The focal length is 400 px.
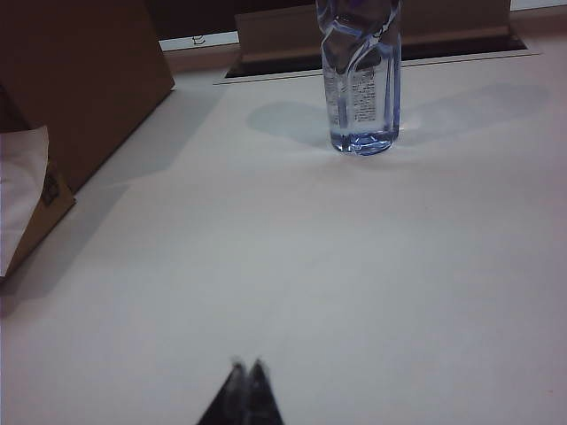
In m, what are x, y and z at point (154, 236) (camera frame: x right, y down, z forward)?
(-0.105, 0.020, 0.316)

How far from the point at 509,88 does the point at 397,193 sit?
197mm

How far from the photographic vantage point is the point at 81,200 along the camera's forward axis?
37.3cm

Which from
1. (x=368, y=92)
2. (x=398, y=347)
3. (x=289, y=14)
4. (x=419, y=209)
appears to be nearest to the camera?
(x=398, y=347)

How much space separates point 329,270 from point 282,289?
0.108 ft

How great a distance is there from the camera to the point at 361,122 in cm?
33.8

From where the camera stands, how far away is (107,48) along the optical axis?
0.418m

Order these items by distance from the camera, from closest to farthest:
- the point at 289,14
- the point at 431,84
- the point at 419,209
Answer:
the point at 419,209
the point at 431,84
the point at 289,14

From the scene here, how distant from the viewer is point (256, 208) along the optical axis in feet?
1.057

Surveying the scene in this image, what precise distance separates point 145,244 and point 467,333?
0.751 ft

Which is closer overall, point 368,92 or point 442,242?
point 442,242

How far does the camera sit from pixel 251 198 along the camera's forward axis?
0.334 meters

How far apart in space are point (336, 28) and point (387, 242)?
159mm

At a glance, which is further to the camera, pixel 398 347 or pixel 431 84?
pixel 431 84

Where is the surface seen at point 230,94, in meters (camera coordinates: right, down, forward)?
(-0.072, -0.146, 0.505)

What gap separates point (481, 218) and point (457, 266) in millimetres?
49

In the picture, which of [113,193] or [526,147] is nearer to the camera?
[526,147]

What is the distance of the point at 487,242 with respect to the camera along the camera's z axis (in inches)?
10.19

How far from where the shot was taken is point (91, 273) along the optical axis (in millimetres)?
295

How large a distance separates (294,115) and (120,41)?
204 millimetres

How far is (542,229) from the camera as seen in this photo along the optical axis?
10.22 inches

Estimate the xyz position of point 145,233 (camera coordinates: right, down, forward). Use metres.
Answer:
(-0.113, 0.018, 0.321)

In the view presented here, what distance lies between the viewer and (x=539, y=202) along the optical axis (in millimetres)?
278
